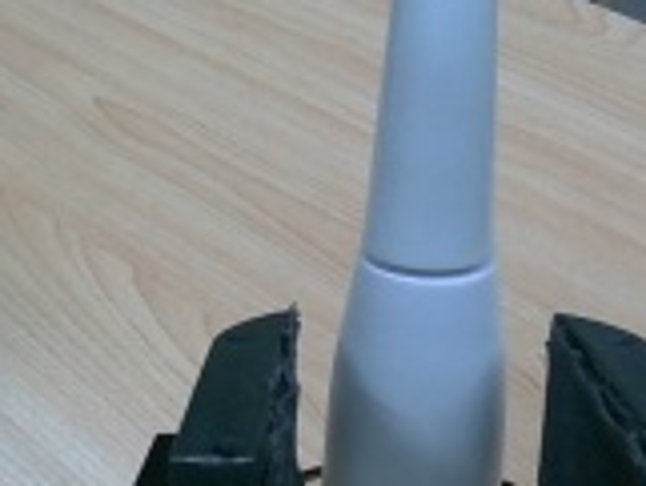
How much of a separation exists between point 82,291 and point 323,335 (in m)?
0.079

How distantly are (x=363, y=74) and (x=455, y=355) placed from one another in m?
0.283

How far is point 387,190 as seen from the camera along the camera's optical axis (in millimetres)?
86

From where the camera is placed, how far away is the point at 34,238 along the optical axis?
29.5cm

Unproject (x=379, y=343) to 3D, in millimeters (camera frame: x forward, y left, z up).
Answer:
(86, -6, -10)

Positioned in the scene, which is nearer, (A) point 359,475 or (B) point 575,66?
(A) point 359,475

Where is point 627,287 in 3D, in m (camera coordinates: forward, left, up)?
(0.286, -0.101, -0.015)

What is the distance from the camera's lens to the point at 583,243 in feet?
0.980

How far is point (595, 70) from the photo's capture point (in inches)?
14.28

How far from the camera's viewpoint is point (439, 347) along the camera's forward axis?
0.279 ft

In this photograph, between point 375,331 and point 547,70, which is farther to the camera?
point 547,70

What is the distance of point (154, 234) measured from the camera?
29.7 centimetres

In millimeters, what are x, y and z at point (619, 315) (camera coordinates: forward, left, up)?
(279, -96, -24)

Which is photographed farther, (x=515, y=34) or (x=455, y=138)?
(x=515, y=34)

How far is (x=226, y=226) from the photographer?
0.985 ft

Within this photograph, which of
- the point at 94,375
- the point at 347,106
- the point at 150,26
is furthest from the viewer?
the point at 150,26

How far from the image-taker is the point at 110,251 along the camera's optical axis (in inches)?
11.50

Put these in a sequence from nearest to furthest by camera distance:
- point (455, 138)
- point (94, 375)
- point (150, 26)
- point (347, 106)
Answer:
point (455, 138), point (94, 375), point (347, 106), point (150, 26)

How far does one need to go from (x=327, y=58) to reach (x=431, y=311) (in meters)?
0.290

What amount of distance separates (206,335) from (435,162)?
19.5 cm

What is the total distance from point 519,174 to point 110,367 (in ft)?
0.527

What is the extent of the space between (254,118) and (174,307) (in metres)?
0.093

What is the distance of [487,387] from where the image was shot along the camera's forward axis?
0.286 ft
